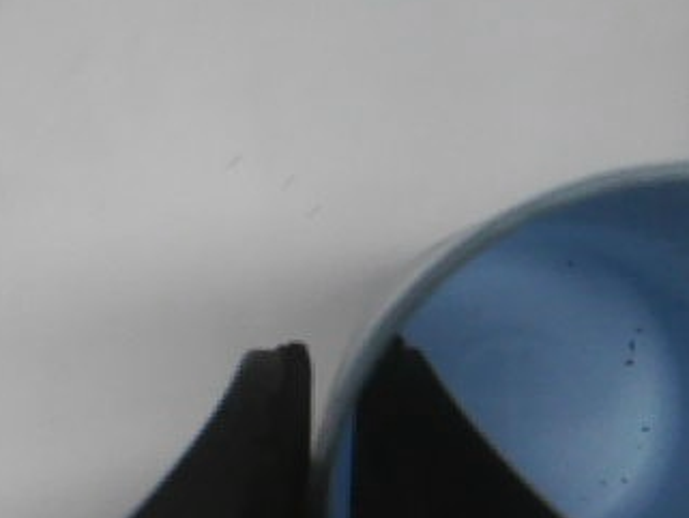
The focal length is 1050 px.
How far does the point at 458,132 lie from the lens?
0.830 ft

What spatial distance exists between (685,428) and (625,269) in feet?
0.093

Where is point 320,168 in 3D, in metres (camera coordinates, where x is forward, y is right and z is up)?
(0.248, -0.006, 0.021)

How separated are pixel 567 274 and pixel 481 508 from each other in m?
0.104

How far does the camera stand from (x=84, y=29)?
244mm

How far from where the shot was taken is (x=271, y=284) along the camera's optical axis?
9.59 inches

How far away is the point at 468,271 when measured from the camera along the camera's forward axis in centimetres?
18.8

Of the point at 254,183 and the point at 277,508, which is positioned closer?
the point at 277,508

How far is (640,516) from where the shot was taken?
0.185 meters

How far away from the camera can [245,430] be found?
0.102 metres

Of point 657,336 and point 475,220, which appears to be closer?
point 657,336

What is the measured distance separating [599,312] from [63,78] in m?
0.134

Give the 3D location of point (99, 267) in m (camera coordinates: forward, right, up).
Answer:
(0.239, -0.055, -0.002)

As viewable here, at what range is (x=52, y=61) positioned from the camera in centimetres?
24.2

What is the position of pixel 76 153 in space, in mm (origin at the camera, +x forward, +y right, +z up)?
(241, -62, 24)

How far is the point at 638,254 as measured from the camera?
0.180m

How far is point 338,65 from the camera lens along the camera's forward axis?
9.87 inches

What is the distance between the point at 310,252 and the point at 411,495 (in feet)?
0.521

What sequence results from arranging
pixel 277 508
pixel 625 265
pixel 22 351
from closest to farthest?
pixel 277 508, pixel 625 265, pixel 22 351

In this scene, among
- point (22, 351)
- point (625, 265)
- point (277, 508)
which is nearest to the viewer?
point (277, 508)

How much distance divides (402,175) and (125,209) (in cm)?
6.5
